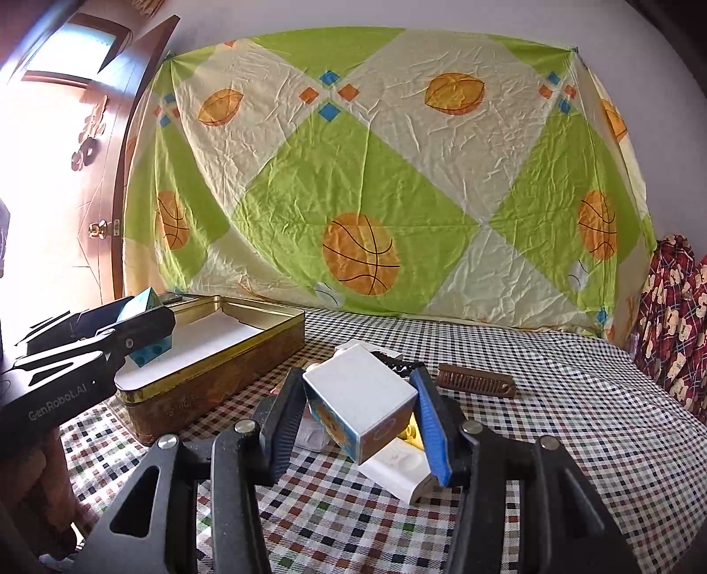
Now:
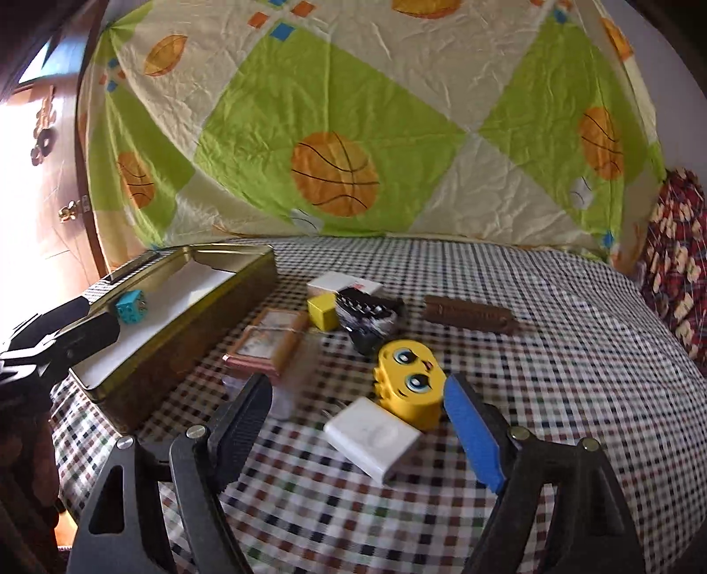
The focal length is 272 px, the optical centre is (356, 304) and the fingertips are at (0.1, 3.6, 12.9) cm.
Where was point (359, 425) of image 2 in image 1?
[389, 454]
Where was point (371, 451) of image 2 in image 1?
[402, 472]
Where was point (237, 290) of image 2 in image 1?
[272, 342]
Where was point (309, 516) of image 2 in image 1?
[342, 530]
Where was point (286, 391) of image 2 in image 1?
[324, 425]
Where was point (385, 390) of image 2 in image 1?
[411, 429]
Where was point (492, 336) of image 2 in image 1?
[496, 399]
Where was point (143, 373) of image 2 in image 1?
[183, 392]
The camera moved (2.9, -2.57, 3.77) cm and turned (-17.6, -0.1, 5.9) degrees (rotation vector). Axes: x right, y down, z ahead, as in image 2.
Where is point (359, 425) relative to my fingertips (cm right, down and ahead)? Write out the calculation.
Same point in image 1: (389, 454)
Lens distortion: too large to triangulate
Estimated depth ≈ 14.7 cm
Right of the camera ≈ 0.2 cm
Down from the camera ≈ 7.1 cm
From the fingertips = (right, down, depth) − fingertips = (0.2, 7.1, 14.7) − (0.1, 3.6, 12.9) = (0.1, 3.5, 1.8) cm
Between the fingers? no
